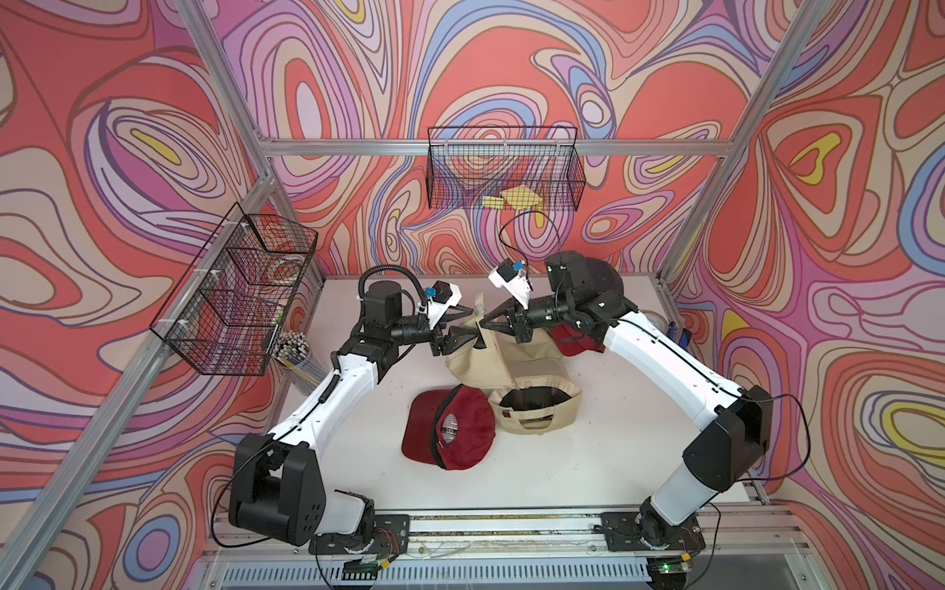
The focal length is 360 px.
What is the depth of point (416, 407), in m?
0.91
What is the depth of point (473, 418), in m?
0.88
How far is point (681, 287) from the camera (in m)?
1.18
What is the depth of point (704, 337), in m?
1.06
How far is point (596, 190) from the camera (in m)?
1.03
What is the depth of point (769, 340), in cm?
82.0
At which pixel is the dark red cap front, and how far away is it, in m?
(454, 428), 0.890 m
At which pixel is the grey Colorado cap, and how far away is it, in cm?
(587, 275), 60.7 cm
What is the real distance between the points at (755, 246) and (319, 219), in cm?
117.5
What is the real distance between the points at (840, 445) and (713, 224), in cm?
61.1
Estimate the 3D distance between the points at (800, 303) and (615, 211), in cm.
50.6
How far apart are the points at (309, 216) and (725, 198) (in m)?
1.17
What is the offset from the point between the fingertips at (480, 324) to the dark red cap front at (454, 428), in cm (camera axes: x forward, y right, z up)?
17.1, -6.2, -26.4
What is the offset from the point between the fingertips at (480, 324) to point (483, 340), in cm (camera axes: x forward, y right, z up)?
0.7, 0.5, -3.3
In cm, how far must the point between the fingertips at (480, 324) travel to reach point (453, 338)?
7.3
